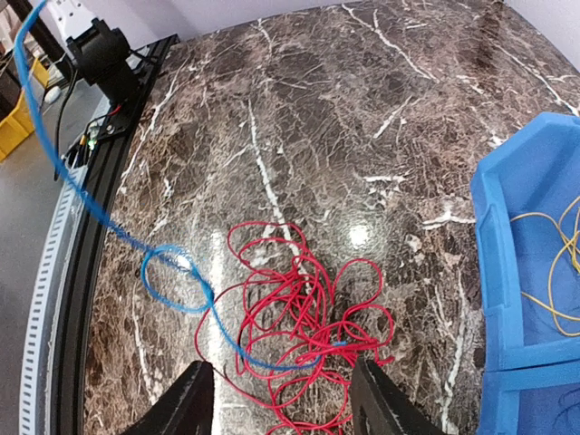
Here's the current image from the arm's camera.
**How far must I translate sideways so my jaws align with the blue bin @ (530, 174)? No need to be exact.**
Right: 7 inches.

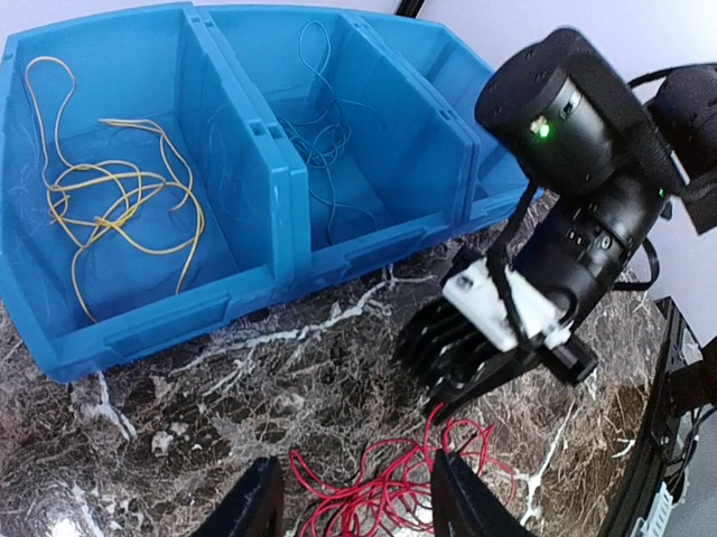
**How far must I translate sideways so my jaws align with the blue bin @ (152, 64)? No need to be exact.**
Left: 7 inches.

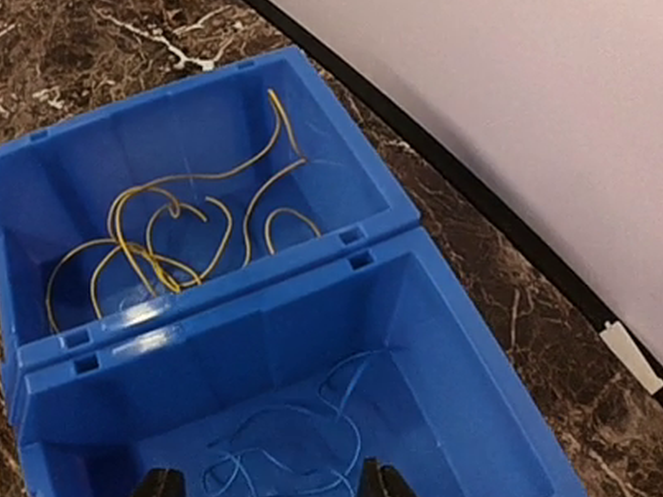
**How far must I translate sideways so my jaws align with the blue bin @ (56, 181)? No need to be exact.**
Left: 5 inches.

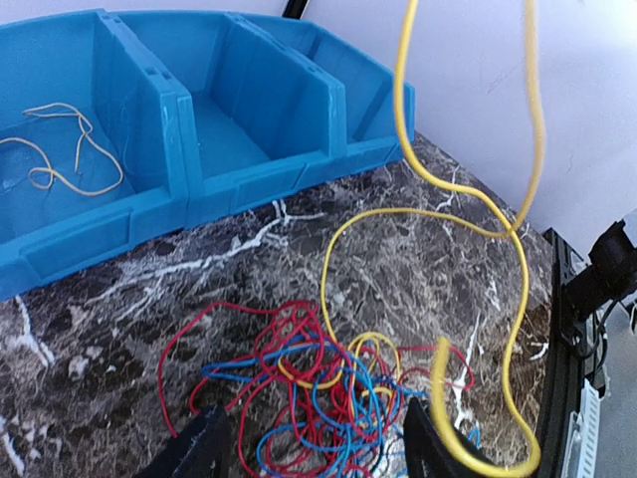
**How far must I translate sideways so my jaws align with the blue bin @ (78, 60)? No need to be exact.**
Left: 9 inches.

